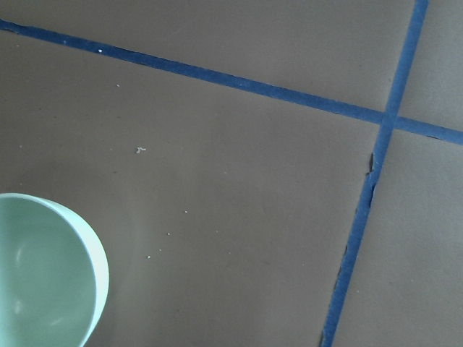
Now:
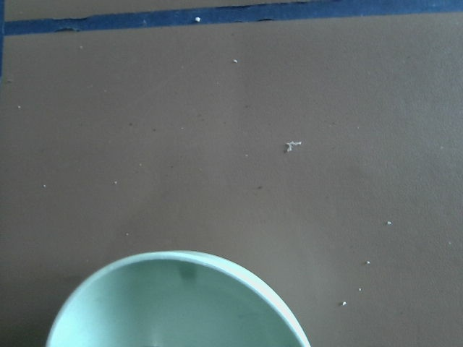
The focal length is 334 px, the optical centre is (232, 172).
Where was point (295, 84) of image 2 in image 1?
[151, 111]
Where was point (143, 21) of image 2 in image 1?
[64, 41]
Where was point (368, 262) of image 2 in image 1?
[168, 234]
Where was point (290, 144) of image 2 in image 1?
[139, 148]
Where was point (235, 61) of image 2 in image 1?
[118, 85]
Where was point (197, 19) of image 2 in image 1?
[100, 50]
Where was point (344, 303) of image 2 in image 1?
[149, 257]
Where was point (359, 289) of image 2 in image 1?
[160, 250]
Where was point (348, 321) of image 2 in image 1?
[148, 268]
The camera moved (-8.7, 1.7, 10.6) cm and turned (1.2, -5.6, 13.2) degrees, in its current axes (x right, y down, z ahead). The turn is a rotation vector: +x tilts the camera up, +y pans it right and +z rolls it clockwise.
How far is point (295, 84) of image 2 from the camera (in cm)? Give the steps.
Match in image 1: (151, 111)
Lens distortion: small
Corrected for the turn = (151, 111) rotated by (-1.2, 5.6, -13.2) degrees = (174, 135)
Parallax in x = 174 − 295 = -121 px
Pixels from centre = 174 − 232 = -58 px
Depth = (focal length × move right − pixels from centre × move ahead) ÷ parallax = (334 × (-8.7) − (-58) × 10.6) ÷ (-121) = (-2905.8 − (-614.8)) ÷ (-121) = -2291 ÷ (-121) = 18.9 cm
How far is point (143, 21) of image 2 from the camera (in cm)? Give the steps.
Match in image 1: (64, 41)
Lens distortion: small
Corrected for the turn = (64, 41) rotated by (-1.2, 5.6, -13.2) degrees = (81, 91)
Parallax in y = 91 − 21 = 70 px
Pixels from centre = 91 − 172 = -81 px
Depth = (focal length × move down − pixels from centre × move ahead) ÷ parallax = (334 × 1.7 − (-81) × 10.6) ÷ 70 = (567.8 − (-858.6)) ÷ 70 = 1426.4 ÷ 70 = 20.4 cm
